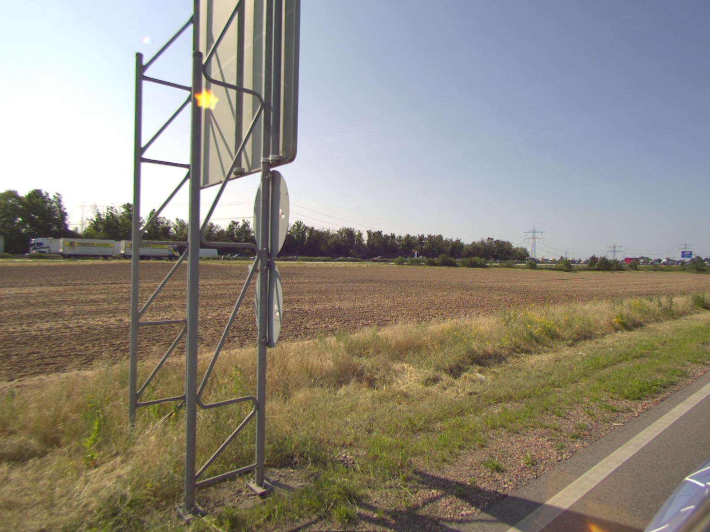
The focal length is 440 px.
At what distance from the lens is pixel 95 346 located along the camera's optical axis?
26.4 feet

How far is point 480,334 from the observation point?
330 inches

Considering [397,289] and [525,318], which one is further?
[397,289]

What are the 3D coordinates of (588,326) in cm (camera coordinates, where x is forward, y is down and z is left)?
(989, 129, -516)

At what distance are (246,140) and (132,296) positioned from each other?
14.3 metres

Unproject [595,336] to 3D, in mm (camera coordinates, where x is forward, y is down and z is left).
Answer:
(9628, 1458, -5168)

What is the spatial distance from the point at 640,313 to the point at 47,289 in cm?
2216

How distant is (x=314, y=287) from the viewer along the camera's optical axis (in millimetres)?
22092

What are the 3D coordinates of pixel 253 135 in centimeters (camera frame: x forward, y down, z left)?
(294, -85, 68)

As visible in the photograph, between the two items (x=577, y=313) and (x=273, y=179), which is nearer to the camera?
(x=273, y=179)

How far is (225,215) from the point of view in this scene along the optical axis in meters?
2.63

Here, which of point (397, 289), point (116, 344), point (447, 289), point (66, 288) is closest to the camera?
point (116, 344)

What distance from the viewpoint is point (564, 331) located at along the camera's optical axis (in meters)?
9.50

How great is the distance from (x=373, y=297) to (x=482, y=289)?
11.0 m

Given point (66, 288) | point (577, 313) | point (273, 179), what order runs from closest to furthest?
point (273, 179) < point (577, 313) < point (66, 288)

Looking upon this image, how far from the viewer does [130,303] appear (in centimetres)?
1386

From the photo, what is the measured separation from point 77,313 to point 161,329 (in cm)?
339

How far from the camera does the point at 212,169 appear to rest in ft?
9.04

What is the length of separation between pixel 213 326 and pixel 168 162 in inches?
274

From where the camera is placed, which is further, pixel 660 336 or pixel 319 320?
pixel 319 320

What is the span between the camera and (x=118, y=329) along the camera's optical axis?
9.64m

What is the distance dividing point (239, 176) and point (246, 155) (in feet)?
0.48

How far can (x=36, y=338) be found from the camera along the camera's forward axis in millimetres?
8632
